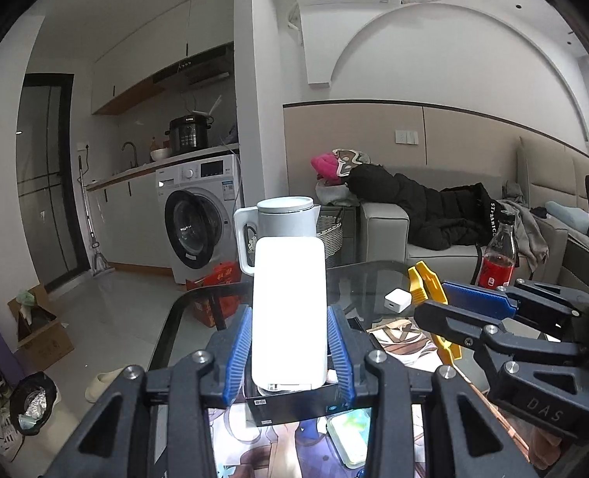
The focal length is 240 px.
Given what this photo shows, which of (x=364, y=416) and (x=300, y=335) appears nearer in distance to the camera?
(x=300, y=335)

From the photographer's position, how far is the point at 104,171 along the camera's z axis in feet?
6.07

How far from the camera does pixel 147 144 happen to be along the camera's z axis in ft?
6.31

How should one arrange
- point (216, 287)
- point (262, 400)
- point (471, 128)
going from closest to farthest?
point (262, 400)
point (216, 287)
point (471, 128)

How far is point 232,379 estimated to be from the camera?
0.237 ft

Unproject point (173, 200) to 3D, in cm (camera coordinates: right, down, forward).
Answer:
(-72.8, -23.7, 129.9)

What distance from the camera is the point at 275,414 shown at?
0.23 meters

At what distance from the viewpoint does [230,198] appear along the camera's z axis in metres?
1.29

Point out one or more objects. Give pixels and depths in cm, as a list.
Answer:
- sofa [444, 255]: 93.4 cm
- black open box [292, 403]: 22.6 cm
- white rectangular power bank [289, 309]: 12.1 cm

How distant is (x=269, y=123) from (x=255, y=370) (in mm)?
1448

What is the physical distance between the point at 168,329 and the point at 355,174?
42.79 inches

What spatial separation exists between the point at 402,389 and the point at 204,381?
0.213ft

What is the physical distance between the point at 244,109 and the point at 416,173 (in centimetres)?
123.0

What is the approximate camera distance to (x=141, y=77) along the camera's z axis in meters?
1.35

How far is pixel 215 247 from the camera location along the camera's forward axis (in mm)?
1388

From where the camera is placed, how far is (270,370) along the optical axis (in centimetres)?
10.8

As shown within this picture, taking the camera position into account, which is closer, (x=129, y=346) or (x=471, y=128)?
(x=129, y=346)

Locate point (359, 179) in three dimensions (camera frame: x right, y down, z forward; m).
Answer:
(0.332, -0.306, 1.172)
